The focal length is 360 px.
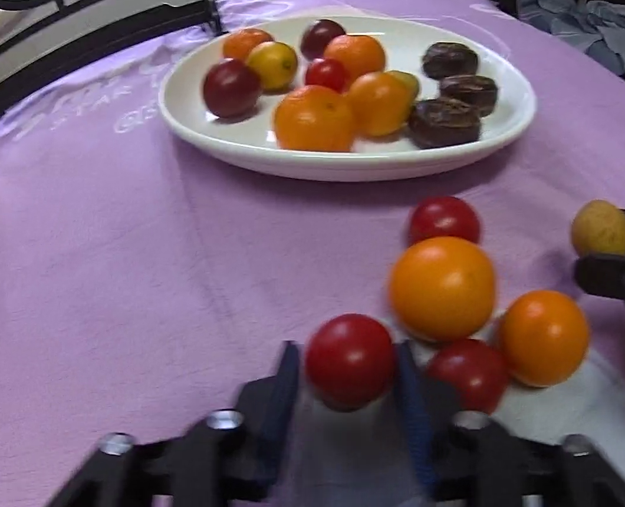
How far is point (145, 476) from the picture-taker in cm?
6.4

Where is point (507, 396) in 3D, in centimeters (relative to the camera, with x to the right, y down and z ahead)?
(7.0, 5.3, 11.1)

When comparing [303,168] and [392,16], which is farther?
[392,16]

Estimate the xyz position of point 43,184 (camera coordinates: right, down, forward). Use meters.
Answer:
(-0.200, -0.052, 0.210)

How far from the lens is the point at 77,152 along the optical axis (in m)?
0.23

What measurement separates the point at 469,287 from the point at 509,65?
0.22 metres

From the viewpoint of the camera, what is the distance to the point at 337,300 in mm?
142

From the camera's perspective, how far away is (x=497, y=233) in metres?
0.16

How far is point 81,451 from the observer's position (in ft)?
0.35

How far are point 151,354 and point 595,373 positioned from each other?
0.18m

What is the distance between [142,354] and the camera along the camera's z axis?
13.2 cm

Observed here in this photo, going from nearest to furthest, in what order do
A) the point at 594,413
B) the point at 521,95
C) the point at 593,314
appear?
the point at 594,413
the point at 593,314
the point at 521,95

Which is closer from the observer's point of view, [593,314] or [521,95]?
[593,314]

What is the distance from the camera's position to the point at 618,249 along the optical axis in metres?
0.10

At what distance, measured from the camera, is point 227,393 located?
12.1cm

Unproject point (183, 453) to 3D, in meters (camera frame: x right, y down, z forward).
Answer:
(-0.028, 0.041, 0.064)

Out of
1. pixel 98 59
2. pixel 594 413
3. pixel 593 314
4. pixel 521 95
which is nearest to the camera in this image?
pixel 594 413

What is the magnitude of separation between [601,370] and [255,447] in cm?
13.9

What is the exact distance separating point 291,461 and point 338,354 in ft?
0.14

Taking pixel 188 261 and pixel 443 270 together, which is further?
pixel 188 261

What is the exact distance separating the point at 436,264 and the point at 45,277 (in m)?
0.19

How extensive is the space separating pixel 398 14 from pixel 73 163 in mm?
381

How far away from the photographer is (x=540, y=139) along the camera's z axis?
20.8 cm
